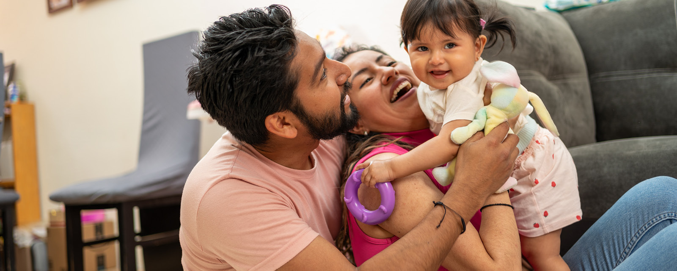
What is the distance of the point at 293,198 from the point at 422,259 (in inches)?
13.3

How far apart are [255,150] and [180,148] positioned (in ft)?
5.84

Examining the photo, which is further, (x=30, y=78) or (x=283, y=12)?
(x=30, y=78)

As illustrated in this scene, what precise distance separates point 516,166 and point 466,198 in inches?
9.6

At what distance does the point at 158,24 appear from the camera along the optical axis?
3.57 meters

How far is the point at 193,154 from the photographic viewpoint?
8.89 feet

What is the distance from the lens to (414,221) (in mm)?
1051

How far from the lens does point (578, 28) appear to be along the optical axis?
2082mm

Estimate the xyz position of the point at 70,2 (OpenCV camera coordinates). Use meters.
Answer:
(-2.41, -1.19, 4.25)

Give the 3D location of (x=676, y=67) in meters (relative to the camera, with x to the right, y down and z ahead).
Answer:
(1.34, -0.27, 1.87)

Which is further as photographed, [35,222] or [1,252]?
[35,222]

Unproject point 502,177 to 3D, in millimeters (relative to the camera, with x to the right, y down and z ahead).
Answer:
(374, 96, 1082)

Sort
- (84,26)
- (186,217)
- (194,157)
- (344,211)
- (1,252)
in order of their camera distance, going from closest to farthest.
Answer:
(186,217) → (344,211) → (194,157) → (1,252) → (84,26)

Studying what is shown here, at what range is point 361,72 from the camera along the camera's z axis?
4.64ft

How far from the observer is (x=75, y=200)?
2324 mm

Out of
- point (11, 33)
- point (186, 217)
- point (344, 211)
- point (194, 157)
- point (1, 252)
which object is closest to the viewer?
point (186, 217)

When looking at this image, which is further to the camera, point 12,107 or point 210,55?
point 12,107

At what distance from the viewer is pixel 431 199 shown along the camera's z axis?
1065mm

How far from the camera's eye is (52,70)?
459 cm

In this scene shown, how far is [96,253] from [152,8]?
6.07 ft

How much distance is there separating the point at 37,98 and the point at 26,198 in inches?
40.0

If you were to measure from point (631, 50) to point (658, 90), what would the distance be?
20 cm

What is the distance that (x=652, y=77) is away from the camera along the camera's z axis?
1889 millimetres
